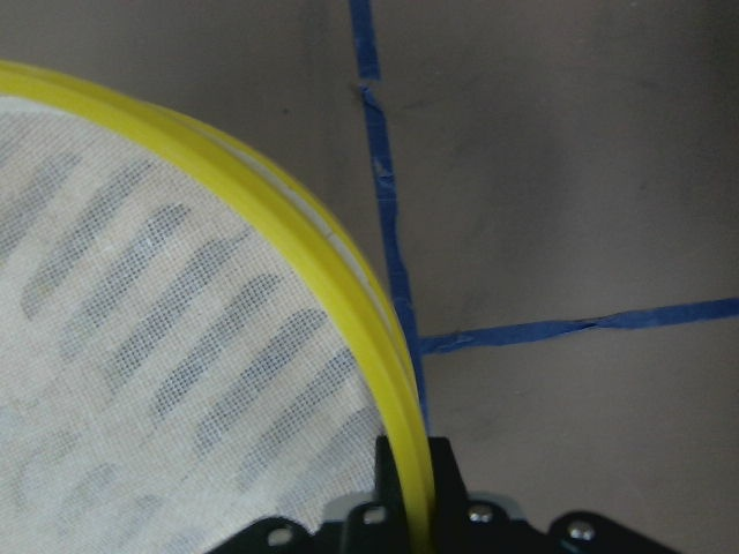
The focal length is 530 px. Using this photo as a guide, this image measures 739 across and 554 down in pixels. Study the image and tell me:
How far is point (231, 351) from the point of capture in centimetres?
17.0

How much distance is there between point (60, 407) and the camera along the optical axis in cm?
18.2

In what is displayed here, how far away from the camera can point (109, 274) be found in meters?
0.167

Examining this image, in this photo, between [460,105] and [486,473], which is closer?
[460,105]

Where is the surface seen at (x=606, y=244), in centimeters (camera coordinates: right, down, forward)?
(11.3, -1.4, 26.2)

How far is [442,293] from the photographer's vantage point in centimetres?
26.9

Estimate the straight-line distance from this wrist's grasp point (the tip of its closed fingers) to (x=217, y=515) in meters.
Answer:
0.072

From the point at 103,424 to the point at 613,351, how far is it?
231 mm

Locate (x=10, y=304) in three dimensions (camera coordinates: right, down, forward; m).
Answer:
(-0.119, 0.010, 0.172)

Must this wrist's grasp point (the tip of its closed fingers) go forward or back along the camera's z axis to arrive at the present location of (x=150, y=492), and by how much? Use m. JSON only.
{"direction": "forward", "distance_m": 0.025}

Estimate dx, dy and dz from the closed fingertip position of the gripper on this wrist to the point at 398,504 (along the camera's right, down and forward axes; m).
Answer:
(-0.006, -0.007, -0.039)

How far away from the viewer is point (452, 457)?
143mm

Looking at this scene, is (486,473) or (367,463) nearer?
(367,463)

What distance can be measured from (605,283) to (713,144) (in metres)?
0.082

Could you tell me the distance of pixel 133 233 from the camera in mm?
160

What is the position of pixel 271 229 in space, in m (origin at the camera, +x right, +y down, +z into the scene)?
(-0.024, -0.010, 0.120)

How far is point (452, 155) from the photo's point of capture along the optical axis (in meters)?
0.260

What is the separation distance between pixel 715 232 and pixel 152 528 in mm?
276

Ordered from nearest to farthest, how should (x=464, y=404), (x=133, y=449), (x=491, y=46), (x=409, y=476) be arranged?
(x=409, y=476) → (x=133, y=449) → (x=491, y=46) → (x=464, y=404)

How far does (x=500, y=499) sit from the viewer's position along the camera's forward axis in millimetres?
120

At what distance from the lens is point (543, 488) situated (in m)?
0.282

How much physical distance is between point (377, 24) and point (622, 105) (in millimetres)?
123

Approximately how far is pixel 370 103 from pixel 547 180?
0.308 ft

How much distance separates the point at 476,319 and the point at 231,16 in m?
0.189

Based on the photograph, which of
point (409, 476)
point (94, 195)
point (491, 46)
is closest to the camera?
point (409, 476)

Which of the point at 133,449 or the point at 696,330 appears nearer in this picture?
the point at 133,449

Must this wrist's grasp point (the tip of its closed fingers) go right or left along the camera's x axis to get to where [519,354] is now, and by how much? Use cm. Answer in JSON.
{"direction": "right", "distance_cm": 6.2}
